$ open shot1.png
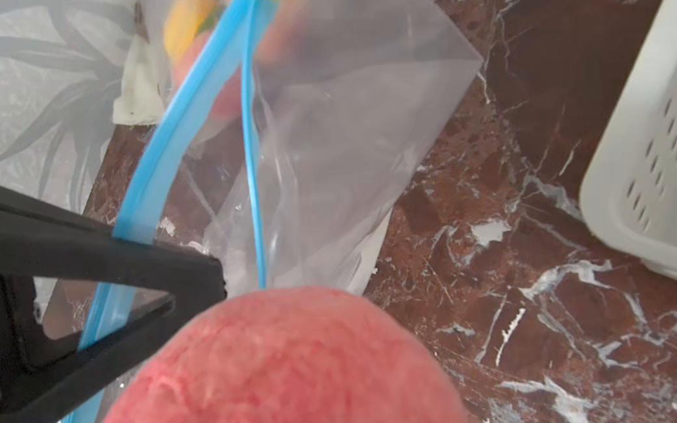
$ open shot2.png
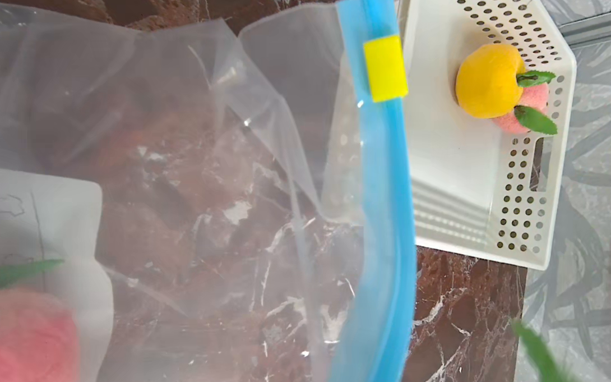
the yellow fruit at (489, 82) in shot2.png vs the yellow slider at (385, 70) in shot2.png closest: yellow slider
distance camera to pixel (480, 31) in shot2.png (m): 0.445
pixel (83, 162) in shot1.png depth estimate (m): 0.633
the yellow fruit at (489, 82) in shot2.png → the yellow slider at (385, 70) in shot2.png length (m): 0.366
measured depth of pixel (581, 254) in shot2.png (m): 0.624
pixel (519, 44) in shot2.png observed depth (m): 0.456
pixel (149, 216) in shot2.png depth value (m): 0.239
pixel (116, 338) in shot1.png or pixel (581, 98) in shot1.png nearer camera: pixel (116, 338) in shot1.png
